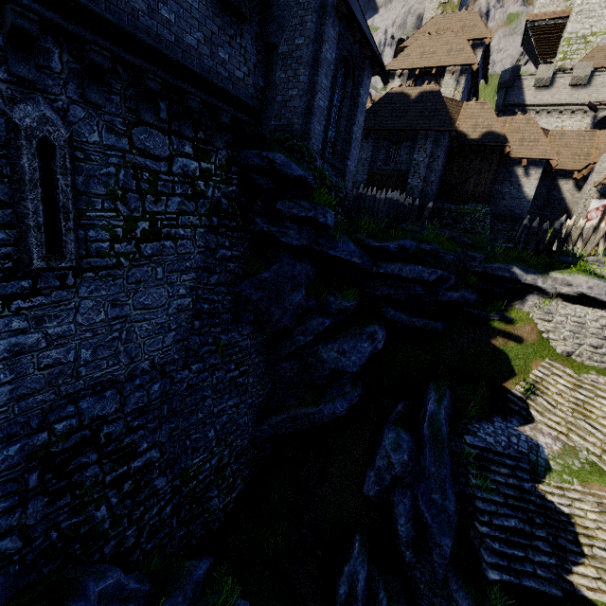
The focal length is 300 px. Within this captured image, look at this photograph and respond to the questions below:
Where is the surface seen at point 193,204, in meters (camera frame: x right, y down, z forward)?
(-2.87, -2.59, 7.94)

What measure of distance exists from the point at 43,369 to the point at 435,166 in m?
21.4

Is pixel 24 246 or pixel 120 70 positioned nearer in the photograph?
pixel 24 246

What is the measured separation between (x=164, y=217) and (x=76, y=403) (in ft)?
15.2

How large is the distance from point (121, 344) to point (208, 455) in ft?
17.2

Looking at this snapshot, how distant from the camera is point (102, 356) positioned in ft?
22.7

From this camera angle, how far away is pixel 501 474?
1070 centimetres

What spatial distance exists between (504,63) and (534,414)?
3307 inches

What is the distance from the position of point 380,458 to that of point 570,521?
6.18m

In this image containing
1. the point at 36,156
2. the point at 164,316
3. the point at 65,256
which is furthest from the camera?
the point at 164,316

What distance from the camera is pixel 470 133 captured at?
2050 centimetres

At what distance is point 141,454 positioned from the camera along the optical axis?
796cm

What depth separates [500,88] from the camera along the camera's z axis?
108ft

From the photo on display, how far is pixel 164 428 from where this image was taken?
8500 millimetres

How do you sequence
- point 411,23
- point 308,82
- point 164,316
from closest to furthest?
point 164,316 < point 308,82 < point 411,23

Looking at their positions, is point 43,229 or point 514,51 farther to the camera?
point 514,51

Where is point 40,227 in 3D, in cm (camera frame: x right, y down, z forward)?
(-452, -130, 521)

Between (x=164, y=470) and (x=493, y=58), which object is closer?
(x=164, y=470)

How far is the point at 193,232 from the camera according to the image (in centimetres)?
818

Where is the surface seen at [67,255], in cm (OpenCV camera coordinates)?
(-441, -90, 568)

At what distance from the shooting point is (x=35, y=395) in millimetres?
5969

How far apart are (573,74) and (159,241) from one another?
140ft

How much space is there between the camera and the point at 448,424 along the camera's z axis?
39.7ft
